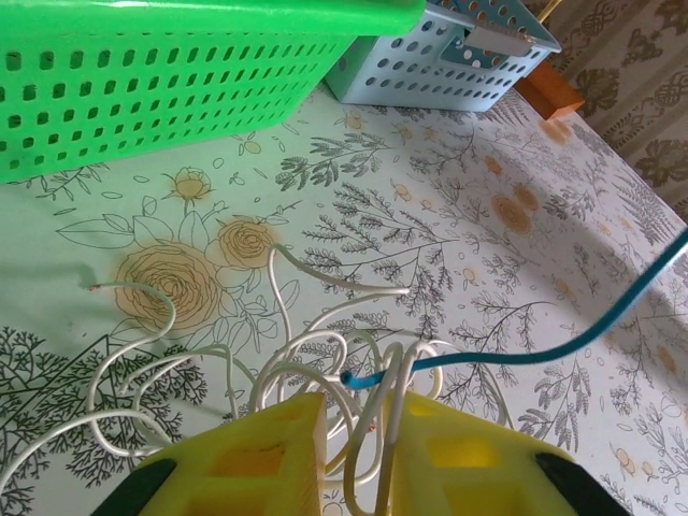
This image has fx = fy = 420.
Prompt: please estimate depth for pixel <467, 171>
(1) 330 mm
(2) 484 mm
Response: 1

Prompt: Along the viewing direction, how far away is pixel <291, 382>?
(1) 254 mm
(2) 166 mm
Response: 2

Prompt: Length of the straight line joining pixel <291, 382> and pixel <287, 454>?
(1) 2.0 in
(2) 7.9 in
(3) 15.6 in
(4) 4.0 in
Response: 4

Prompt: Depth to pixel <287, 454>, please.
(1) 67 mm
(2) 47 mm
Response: 1

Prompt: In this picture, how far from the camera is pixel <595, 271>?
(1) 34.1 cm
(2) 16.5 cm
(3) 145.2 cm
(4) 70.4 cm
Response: 1

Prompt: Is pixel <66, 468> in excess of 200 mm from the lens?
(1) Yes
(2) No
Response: 2

